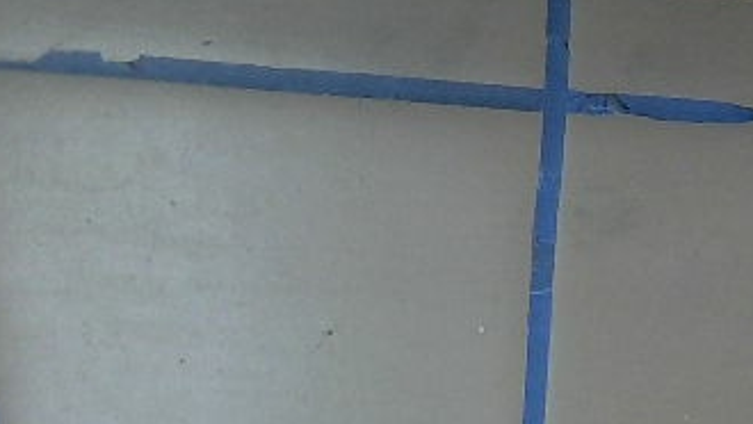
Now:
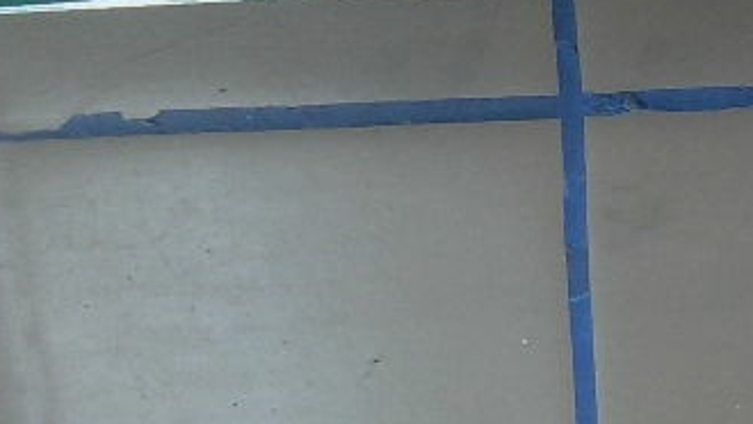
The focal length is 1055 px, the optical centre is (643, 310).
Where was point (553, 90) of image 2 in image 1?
[539, 83]
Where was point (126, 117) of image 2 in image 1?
[105, 58]
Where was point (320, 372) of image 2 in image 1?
[272, 338]
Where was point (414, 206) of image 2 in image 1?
[386, 182]
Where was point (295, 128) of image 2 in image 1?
[275, 90]
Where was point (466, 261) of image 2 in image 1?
[433, 242]
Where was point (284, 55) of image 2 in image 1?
[272, 16]
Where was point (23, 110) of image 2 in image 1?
out of view
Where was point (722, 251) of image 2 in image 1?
[687, 262]
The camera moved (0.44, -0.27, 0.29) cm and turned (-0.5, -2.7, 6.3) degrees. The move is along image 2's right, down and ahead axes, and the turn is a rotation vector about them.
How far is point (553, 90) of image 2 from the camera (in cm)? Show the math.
Match in image 1: (539, 83)
Lens distortion: small
Corrected for the turn = (539, 83) rotated by (0.5, 2.7, -6.3) degrees = (564, 84)
Disparity in x = 564 − 553 = 11 px
Pixels from centre = 564 − 643 = -79 px
Depth = (focal length × move right − pixels from centre × move ahead) ÷ disparity = (1055 × 0.44 − (-79) × 0.29) ÷ 11 = (464.2 − (-22.91)) ÷ 11 = 487.11 ÷ 11 = 44.3 cm
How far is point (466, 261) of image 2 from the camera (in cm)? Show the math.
Match in image 1: (433, 242)
Lens distortion: small
Corrected for the turn = (433, 242) rotated by (0.5, 2.7, -6.3) degrees = (477, 254)
Disparity in x = 477 − 466 = 11 px
Pixels from centre = 477 − 643 = -166 px
Depth = (focal length × move right − pixels from centre × move ahead) ÷ disparity = (1055 × 0.44 − (-166) × 0.29) ÷ 11 = (464.2 − (-48.14)) ÷ 11 = 512.34 ÷ 11 = 46.6 cm
